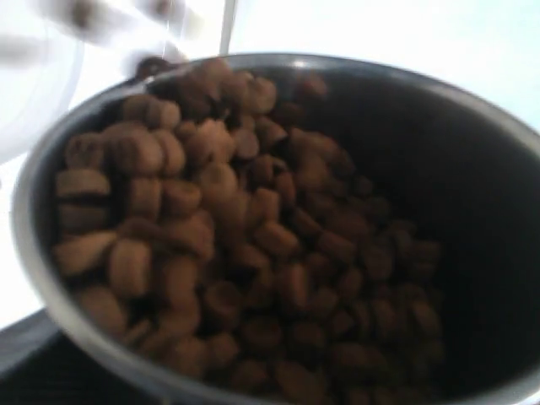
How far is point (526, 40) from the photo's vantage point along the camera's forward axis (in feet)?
1.282

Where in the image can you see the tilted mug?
(472, 169)

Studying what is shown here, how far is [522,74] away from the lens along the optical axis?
39.4 cm

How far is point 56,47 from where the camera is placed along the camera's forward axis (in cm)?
29.8

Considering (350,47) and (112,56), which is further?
(350,47)

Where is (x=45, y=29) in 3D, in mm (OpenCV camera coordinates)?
(-153, -107, 287)

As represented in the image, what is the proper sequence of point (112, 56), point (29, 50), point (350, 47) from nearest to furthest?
point (29, 50) → point (112, 56) → point (350, 47)

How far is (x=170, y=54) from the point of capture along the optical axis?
423mm

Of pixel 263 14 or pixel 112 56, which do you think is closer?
pixel 112 56

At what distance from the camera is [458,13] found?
1.345 ft

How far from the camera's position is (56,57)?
0.984 feet

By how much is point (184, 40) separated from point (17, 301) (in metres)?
0.290

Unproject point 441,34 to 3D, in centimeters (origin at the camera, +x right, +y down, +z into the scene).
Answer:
(17.2, -15.1, 41.7)

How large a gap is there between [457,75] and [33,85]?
37.3 centimetres

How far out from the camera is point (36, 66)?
0.286m

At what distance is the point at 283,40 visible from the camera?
47.8cm

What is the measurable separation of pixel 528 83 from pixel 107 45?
37.9 cm
